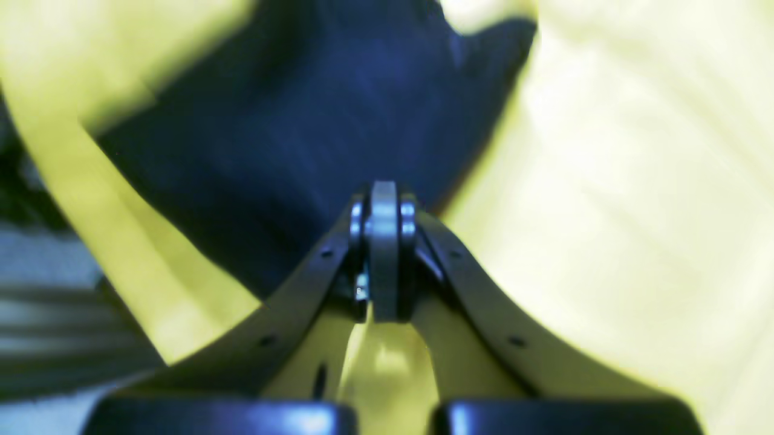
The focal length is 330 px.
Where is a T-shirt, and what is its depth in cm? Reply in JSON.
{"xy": [303, 150], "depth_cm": 25.1}
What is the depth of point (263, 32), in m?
0.270
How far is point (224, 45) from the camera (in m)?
0.267
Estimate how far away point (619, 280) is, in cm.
23.8
